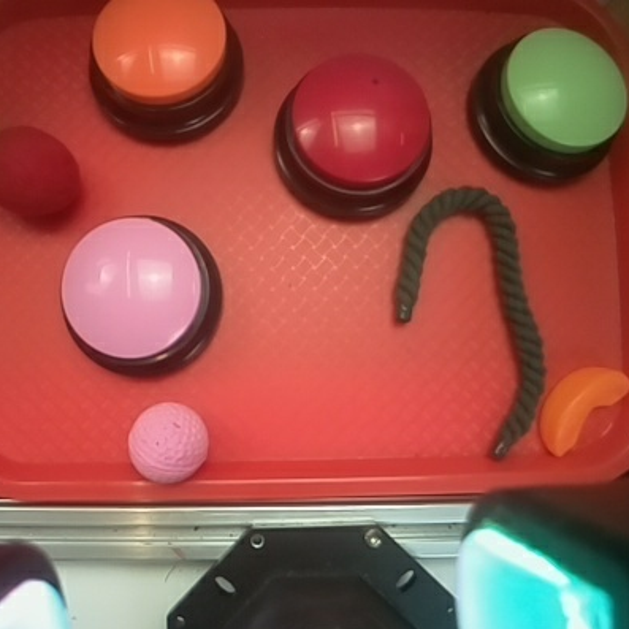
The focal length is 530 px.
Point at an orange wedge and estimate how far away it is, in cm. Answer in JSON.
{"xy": [580, 406], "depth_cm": 28.8}
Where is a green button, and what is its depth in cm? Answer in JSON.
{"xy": [563, 89], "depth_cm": 26.7}
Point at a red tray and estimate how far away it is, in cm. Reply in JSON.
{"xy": [265, 460], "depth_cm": 29.3}
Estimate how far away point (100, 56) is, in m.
0.263
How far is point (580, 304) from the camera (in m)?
0.299
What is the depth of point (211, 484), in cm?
28.2
